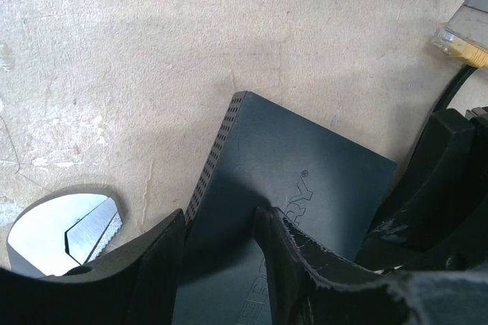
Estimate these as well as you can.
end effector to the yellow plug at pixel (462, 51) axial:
0.09 metres
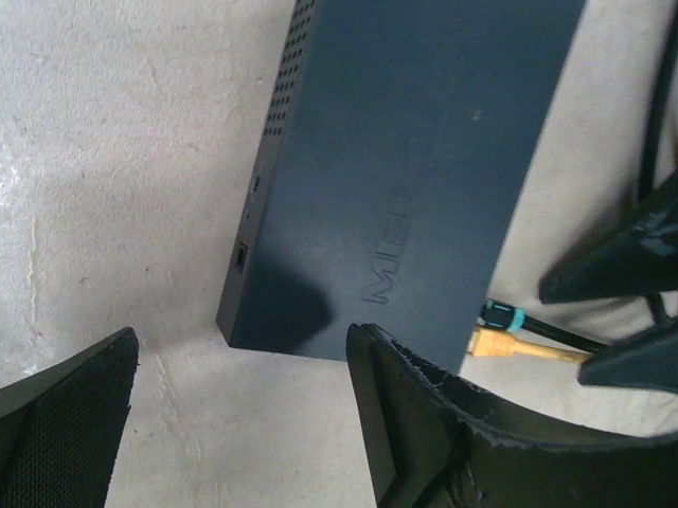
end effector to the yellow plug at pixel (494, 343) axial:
0.02 metres
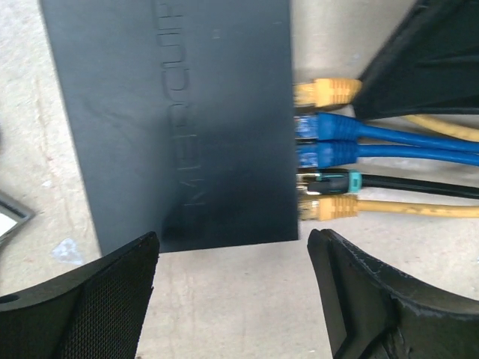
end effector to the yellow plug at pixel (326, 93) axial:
0.05 metres
